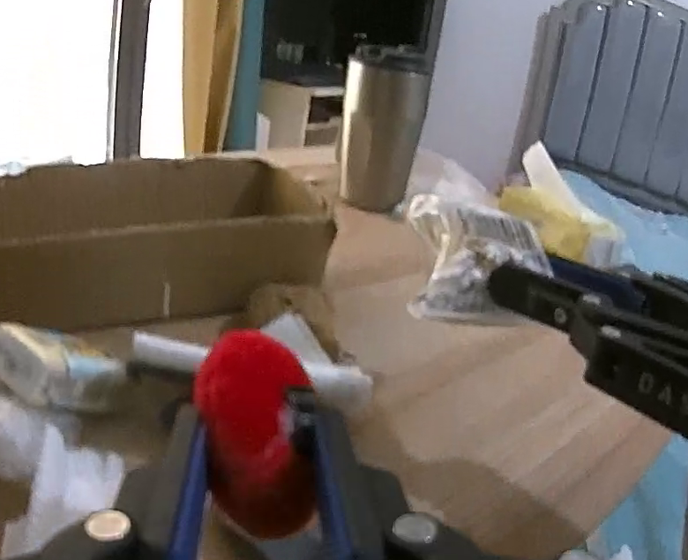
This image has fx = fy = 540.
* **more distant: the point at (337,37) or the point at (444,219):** The point at (337,37).
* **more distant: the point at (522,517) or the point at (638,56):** The point at (638,56).
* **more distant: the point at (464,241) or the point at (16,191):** The point at (16,191).
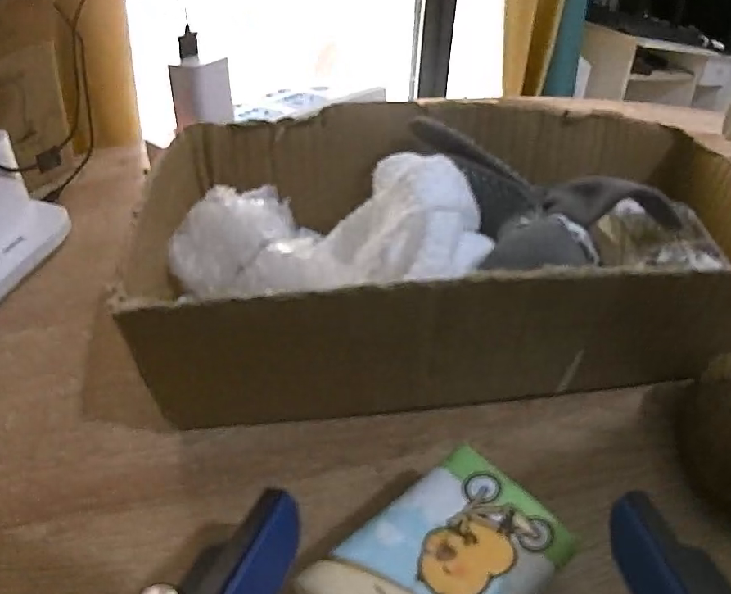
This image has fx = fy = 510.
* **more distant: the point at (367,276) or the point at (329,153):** The point at (329,153).
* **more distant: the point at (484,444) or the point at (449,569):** The point at (484,444).
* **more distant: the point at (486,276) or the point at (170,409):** The point at (170,409).
